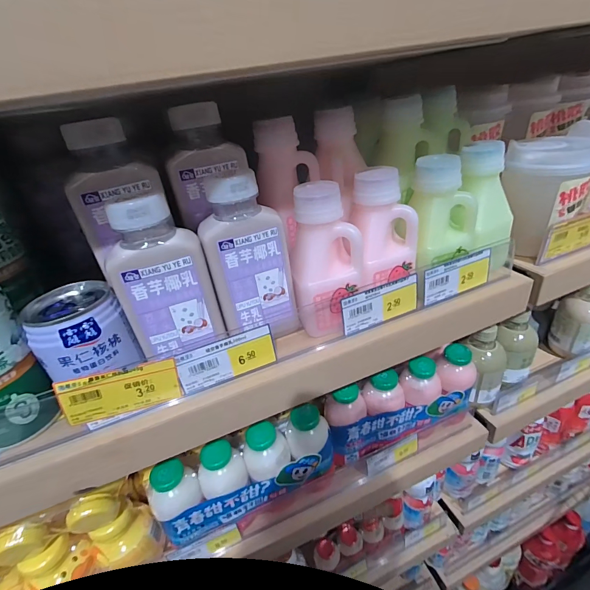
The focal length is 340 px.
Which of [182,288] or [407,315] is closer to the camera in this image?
[182,288]

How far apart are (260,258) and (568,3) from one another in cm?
27.0

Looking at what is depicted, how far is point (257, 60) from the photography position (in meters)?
0.189

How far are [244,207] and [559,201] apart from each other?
320 millimetres

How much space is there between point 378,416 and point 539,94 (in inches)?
17.37

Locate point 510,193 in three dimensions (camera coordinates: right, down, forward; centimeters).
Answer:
(23.2, -10.9, 36.6)

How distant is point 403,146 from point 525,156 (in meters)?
0.123

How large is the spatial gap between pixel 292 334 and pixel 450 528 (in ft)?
1.979

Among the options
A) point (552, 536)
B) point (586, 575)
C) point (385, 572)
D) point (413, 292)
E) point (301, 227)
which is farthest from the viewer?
point (586, 575)

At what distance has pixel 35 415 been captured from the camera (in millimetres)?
248

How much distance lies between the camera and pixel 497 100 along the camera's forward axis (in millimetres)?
396

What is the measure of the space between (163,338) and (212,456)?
165mm

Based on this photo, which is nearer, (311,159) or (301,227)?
(301,227)

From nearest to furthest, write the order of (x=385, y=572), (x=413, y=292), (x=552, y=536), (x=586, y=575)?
(x=413, y=292) < (x=385, y=572) < (x=552, y=536) < (x=586, y=575)

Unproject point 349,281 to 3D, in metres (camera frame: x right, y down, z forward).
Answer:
(0.047, -0.011, 0.294)

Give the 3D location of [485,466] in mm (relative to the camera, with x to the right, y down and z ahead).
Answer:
(373, 335, 665)

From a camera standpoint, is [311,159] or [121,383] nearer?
[121,383]

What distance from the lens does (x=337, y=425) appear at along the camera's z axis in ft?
1.367

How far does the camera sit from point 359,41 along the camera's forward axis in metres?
0.195

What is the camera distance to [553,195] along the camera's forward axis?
13.59 inches

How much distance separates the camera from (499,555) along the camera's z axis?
918mm

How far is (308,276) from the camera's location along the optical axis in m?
0.288

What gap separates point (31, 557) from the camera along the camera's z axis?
1.061 feet
